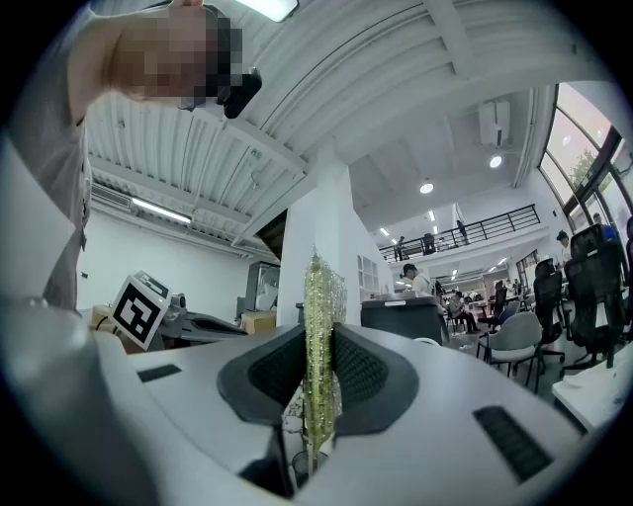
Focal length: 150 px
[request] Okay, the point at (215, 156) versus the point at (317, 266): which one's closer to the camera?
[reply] The point at (317, 266).
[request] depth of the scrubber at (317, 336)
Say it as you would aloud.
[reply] Nine centimetres.
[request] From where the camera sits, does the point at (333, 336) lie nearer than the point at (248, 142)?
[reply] Yes.
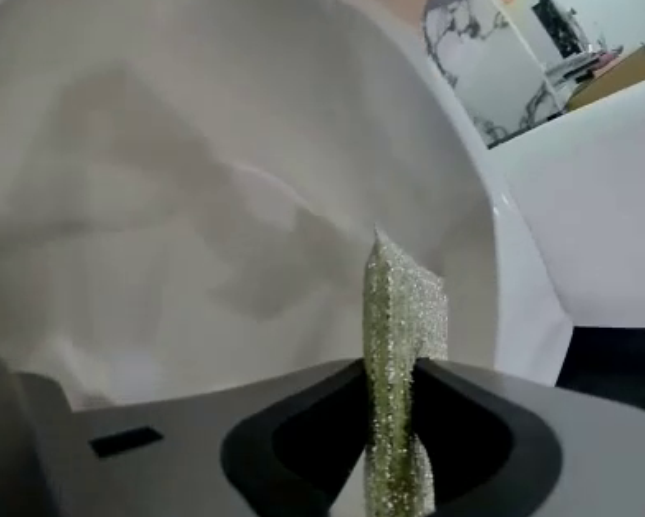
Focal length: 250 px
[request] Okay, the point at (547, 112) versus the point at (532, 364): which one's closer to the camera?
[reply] The point at (532, 364).
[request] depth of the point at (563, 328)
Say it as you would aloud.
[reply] Nineteen centimetres.
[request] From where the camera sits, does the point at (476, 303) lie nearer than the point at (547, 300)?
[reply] Yes.
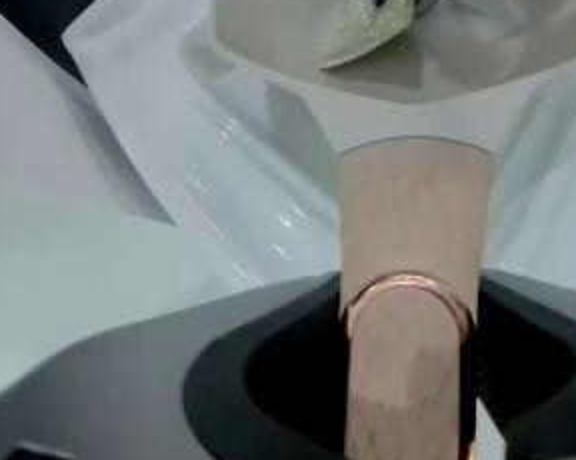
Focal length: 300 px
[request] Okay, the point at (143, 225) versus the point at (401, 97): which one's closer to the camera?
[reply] The point at (401, 97).
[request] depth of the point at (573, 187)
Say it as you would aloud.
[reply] Twelve centimetres.
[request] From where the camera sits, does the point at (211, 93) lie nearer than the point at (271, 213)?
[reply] No.
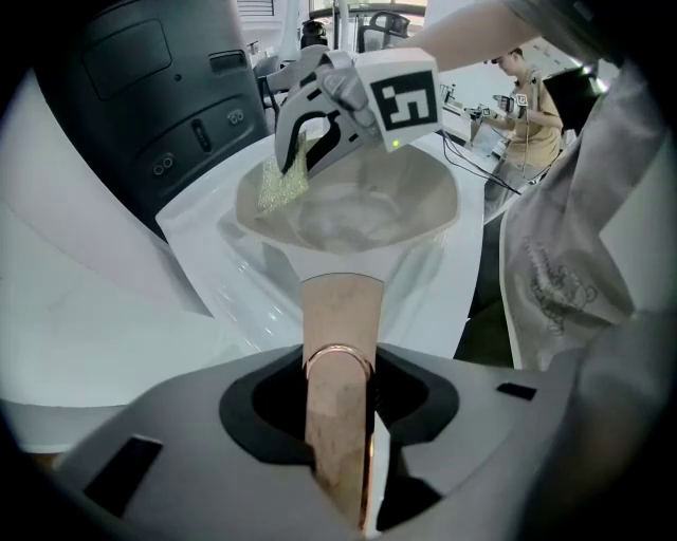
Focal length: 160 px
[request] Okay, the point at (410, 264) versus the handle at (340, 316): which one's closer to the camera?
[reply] The handle at (340, 316).
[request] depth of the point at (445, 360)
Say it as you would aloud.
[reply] Seven centimetres.
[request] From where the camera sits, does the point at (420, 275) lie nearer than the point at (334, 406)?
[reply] No.
